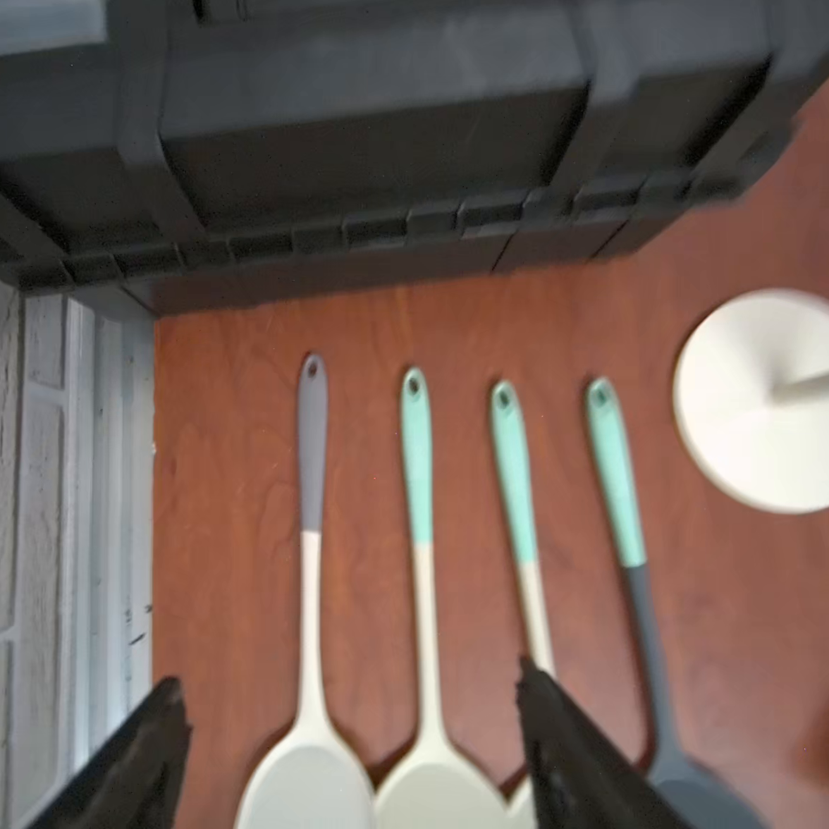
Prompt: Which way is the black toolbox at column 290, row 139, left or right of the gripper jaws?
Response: Going by the photo, left.

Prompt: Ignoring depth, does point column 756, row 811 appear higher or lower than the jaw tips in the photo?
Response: Point column 756, row 811 is lower in the photo.

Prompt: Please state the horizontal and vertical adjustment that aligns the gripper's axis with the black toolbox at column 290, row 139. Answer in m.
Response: The sideways and vertical offset from the gripper's axis to the black toolbox at column 290, row 139 is 0.027 m to the left and 0.096 m up.

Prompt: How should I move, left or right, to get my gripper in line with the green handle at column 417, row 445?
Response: I'd say right.

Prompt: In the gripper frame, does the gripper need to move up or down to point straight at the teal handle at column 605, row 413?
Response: In the gripper's own frame, the vertical direction toward the teal handle at column 605, row 413 is down.

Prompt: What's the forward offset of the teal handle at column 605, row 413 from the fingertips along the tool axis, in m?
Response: The teal handle at column 605, row 413 is 0.231 m ahead.

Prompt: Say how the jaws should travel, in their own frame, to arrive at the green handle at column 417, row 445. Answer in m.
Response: Using the gripper's own axes, the move from the fingertips to the green handle at column 417, row 445 is 0.042 m to the right, 0.076 m down and 0.224 m forward.

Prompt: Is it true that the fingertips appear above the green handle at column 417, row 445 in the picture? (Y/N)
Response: N.

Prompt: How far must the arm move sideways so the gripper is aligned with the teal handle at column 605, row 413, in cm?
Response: Roughly 17.1 cm to the right for the teal handle at column 605, row 413.

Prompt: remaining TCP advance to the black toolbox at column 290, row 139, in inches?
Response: 6.3 in from the fingertips.

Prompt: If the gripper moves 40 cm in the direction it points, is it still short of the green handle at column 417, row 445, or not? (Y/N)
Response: N

